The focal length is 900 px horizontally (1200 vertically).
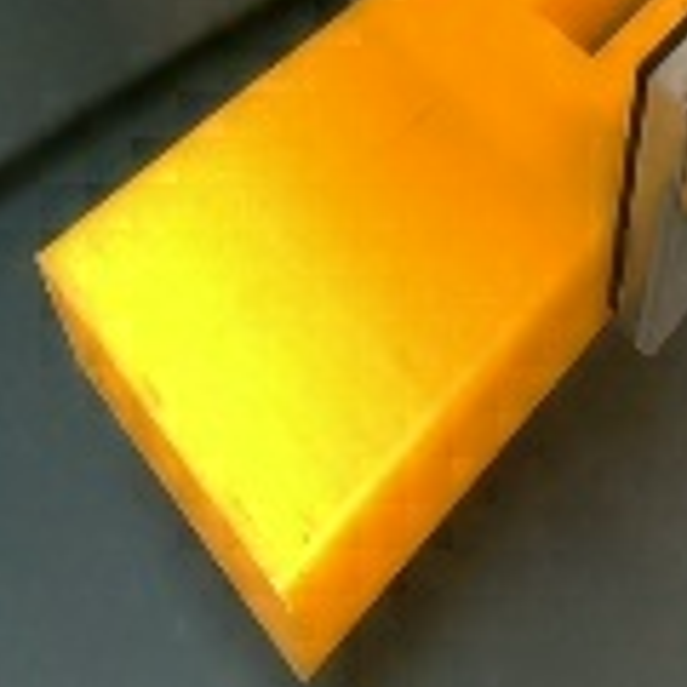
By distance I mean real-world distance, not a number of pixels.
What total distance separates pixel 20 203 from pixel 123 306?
79 millimetres

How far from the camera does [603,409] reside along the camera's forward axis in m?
0.163

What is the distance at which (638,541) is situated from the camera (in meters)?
0.150

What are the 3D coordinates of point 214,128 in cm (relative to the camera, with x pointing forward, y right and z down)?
(14.5, -2.0, -2.5)

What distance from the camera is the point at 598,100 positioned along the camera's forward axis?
140 millimetres

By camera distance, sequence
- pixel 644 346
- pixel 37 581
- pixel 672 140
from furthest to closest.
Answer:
pixel 37 581 → pixel 644 346 → pixel 672 140

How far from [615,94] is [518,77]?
1.6 centimetres

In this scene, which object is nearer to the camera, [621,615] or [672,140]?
[672,140]

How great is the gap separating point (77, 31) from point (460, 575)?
0.119 metres

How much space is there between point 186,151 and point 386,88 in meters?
0.032

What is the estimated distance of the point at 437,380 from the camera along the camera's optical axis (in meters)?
0.121

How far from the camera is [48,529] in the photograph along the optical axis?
162mm

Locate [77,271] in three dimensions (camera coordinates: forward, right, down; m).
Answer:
(0.135, -0.038, -0.008)

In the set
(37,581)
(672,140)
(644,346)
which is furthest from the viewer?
(37,581)

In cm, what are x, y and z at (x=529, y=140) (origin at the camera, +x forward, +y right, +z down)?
(13.8, 2.9, -2.4)

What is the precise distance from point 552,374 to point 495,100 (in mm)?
35

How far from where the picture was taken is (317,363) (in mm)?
124

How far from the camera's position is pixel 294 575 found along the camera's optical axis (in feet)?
0.366

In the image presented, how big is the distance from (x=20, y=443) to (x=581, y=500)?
0.101 m

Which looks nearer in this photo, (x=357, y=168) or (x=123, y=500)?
(x=357, y=168)

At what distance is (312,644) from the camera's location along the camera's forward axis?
0.120 m

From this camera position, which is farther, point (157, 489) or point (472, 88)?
point (157, 489)

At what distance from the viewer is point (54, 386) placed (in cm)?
17.6
